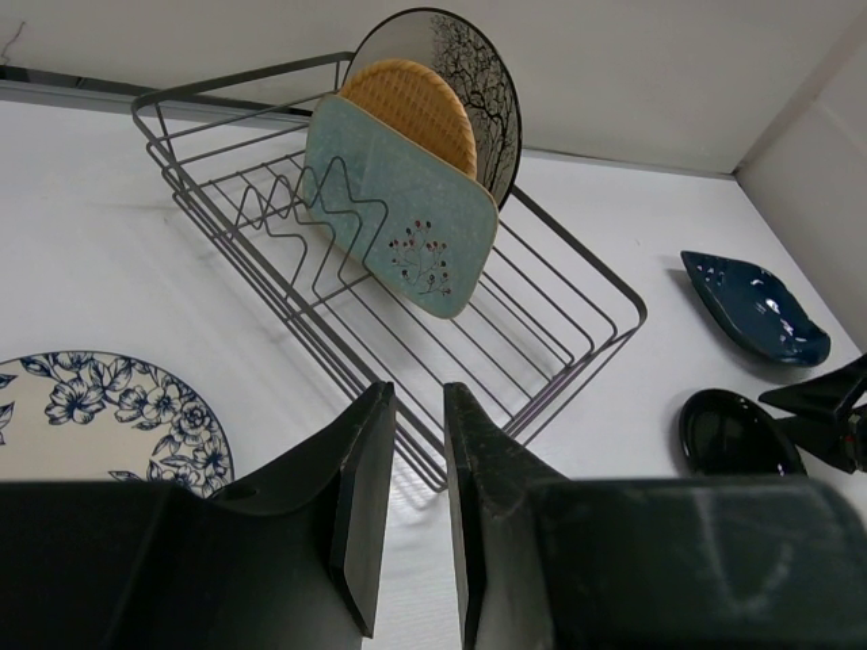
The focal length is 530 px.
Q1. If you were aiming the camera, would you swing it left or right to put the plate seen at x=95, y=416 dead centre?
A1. left

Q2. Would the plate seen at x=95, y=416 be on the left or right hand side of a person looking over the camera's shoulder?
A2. left

